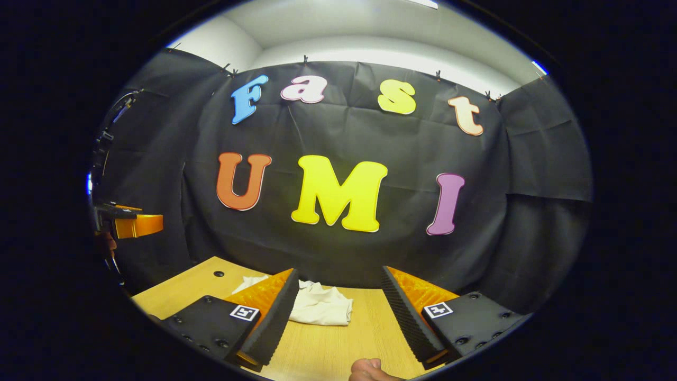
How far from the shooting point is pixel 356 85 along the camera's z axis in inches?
26.31

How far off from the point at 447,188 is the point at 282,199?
0.730 metres

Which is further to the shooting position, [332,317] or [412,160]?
[412,160]

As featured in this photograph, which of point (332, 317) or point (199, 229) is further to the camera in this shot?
point (199, 229)

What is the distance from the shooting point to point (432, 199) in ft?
2.152

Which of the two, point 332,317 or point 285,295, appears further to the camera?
point 332,317

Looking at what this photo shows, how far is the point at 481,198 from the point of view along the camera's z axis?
25.19 inches

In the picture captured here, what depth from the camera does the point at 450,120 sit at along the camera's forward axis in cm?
64.3

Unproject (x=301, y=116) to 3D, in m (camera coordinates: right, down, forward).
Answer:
(-0.172, -0.408, 0.681)

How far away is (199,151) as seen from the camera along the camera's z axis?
0.672 m

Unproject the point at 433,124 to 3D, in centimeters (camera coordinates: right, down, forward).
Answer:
(45.4, -38.4, 65.4)

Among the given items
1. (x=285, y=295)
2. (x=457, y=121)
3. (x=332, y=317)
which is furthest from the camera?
(x=457, y=121)

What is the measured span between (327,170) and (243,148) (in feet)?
1.417

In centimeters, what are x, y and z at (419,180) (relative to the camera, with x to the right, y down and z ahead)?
(34.2, -7.2, 66.0)

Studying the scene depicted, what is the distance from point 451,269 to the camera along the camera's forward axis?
658 millimetres

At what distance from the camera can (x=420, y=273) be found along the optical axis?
67.0cm

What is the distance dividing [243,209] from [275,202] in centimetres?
17.2

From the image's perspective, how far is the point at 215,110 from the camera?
671 mm

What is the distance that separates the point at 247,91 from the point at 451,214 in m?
1.298

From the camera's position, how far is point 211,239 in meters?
0.705

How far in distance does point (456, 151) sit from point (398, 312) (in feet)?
2.746

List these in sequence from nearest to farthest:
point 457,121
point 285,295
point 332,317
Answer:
point 285,295
point 332,317
point 457,121

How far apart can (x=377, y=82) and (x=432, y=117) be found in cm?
34.4
